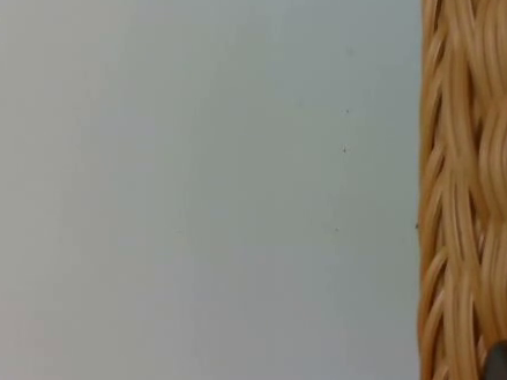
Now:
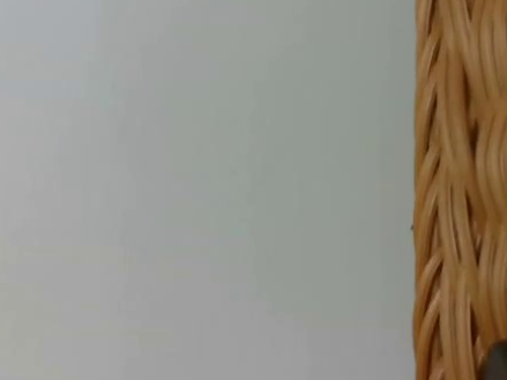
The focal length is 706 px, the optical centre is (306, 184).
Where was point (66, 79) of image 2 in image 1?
out of view
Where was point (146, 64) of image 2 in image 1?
out of view
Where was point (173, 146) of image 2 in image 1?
out of view
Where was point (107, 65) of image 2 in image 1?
out of view
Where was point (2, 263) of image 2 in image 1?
out of view
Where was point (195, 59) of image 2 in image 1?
out of view
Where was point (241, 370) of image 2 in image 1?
out of view
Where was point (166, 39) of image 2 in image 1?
out of view
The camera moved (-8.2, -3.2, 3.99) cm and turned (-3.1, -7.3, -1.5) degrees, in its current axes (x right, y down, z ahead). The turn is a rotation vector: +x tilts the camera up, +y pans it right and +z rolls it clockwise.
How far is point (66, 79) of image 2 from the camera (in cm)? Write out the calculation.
In image 1: out of view, so can't triangulate
Depth ≈ 19.8 cm
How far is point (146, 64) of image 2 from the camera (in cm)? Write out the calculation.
In image 1: out of view, so can't triangulate
Depth ≈ 20.5 cm
